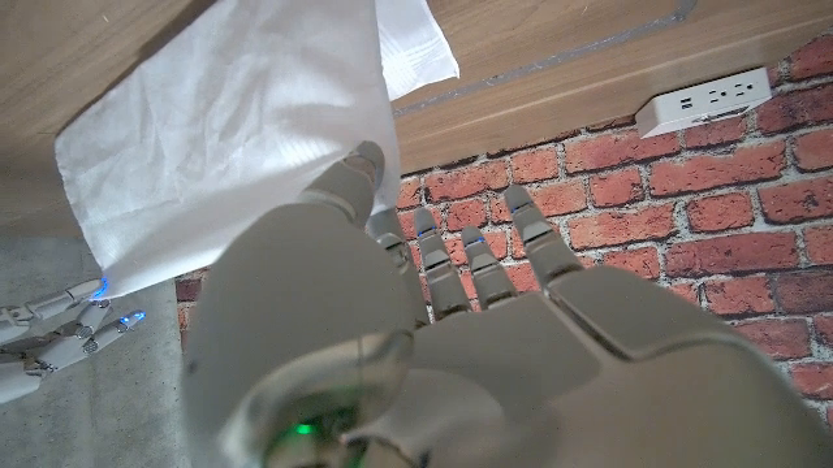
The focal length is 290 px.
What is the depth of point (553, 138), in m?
0.583
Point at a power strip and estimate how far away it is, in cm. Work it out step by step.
Position in the image: (700, 96)
Endpoints: (698, 85), (707, 118)
Span in the image = sqrt((707 - 698)^2 + (118 - 85)^2) = 34 px
Physical span ≈ 5.0 cm
Distance from the camera = focal length * physical span / span in the image = 290 * 5.0 / 34 = 42.6 cm
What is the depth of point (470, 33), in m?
0.268
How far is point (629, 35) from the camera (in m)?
0.309
